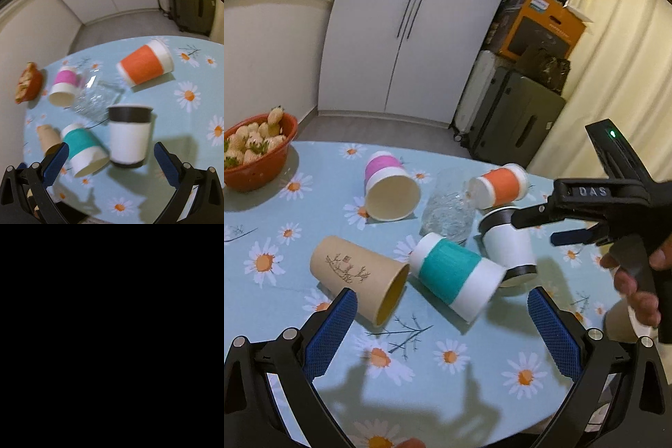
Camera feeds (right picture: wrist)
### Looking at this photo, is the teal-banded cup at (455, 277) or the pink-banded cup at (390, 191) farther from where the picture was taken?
pink-banded cup

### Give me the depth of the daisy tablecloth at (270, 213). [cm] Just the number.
22.9

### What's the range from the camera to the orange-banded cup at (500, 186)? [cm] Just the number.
33.4

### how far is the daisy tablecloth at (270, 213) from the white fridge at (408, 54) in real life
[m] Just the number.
1.320

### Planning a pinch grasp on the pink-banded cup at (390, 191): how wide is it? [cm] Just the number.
6.9

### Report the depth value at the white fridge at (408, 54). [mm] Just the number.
988

